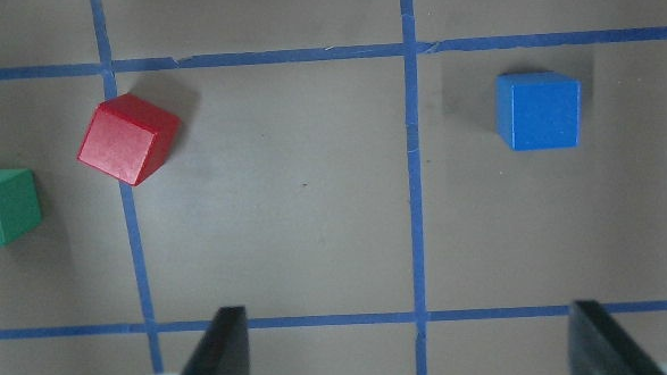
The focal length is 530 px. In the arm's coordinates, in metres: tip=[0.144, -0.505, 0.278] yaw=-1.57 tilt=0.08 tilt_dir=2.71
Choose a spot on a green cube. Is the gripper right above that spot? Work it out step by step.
Green cube: at (18, 198)
Spot straight below the gripper: (392, 139)
Offset right in the picture ~ -0.307 m
Offset up in the picture ~ -0.042 m
Picture right, in the arm's axes = (cos(yaw), sin(yaw)) = (cos(-1.57), sin(-1.57)) = (0.001, -1.000)
Picture up, in the arm's axes = (-sin(yaw), cos(yaw)) = (1.000, 0.001)
Move = offset right * picture right + offset up * picture up = -0.307 * (0.001, -1.000) + (-0.042) * (1.000, 0.001) = (-0.042, 0.307) m
Target = tip + move = (0.144, -0.505) + (-0.042, 0.307) = (0.102, -0.198) m
Length of the move = sqrt((-0.042)**2 + 0.307**2) = 0.310 m
Lined up (within 0.02 m)? 0.310 >= 0.02, so no
